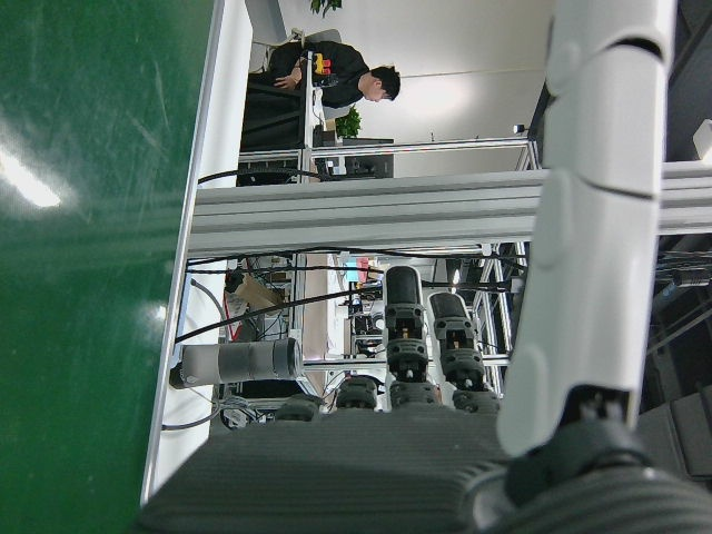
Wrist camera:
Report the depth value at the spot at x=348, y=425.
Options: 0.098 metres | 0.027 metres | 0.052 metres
0.098 metres
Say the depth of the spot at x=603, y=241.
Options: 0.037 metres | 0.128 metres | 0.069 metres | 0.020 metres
0.069 metres
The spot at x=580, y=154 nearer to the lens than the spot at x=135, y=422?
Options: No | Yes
Yes
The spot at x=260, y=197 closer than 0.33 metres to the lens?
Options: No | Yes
No
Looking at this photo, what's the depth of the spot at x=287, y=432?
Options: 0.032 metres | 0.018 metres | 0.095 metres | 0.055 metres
0.095 metres
